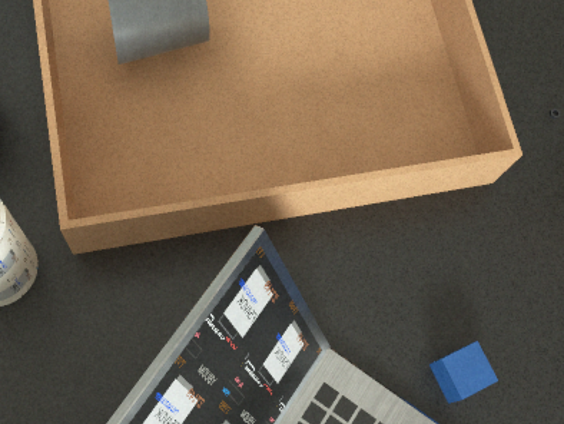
The 3D distance between the block at <463, 373> and the spot at pixel <248, 109> comes to 31.2 centimetres.
The direct distance between the spot at pixel <85, 158> and the cup at <156, 16> works out to 14.4 centimetres.
The range from the camera to the spot at pixel <39, 22> is 67.1 centimetres.
The range from the camera to the spot at pixel <289, 156> is 73.7 centimetres.
